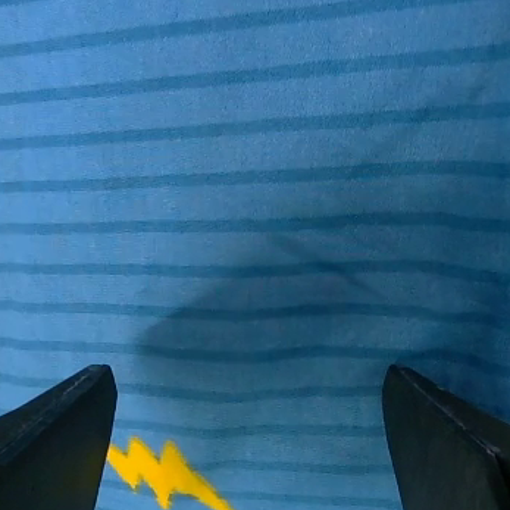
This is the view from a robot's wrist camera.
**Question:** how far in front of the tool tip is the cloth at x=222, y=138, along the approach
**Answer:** Looks like 3.9 centimetres.

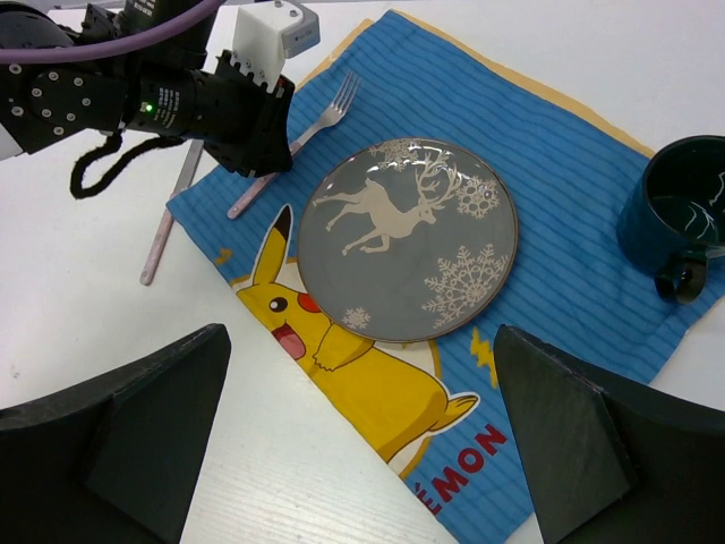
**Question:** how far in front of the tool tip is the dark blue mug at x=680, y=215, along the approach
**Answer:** Looks like 20.7 centimetres.

